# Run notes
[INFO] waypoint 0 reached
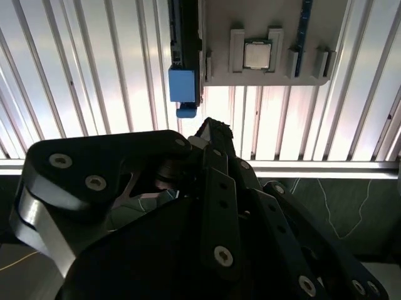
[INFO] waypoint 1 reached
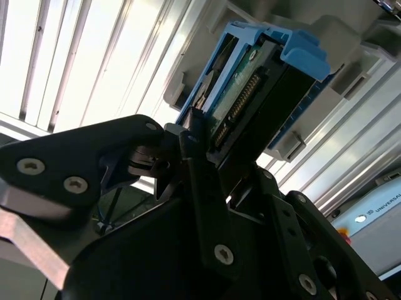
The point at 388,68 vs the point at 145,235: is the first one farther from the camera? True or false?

true

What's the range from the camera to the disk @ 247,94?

4.5 inches

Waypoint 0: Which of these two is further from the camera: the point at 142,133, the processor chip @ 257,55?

the processor chip @ 257,55

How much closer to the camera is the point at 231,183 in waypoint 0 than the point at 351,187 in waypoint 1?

12.7 inches

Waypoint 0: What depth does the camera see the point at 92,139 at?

3.4 inches

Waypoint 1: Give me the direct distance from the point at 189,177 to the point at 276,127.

2.0 inches

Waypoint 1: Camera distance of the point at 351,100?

13.2 inches

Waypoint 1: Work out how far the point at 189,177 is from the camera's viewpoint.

3.4 inches

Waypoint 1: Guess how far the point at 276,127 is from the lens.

4.5 inches

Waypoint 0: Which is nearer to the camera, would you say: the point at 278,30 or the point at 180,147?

the point at 180,147

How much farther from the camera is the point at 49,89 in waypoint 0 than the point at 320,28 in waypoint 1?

8.6 inches

